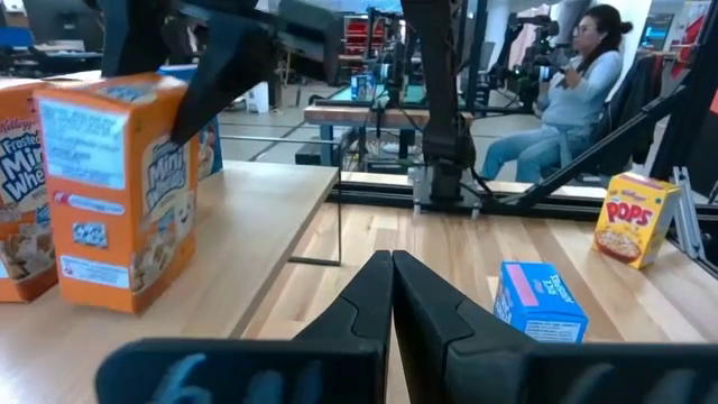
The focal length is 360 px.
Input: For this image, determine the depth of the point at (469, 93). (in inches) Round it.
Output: Maybe 65 in.
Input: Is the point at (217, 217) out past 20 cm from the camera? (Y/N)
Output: Y
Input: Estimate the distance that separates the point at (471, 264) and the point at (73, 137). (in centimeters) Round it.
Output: I get 48 cm.
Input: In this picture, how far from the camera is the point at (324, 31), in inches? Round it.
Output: That's 8 in.
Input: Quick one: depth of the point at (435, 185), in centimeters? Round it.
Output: 69 cm or so.
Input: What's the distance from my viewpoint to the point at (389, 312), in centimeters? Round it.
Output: 7 cm.
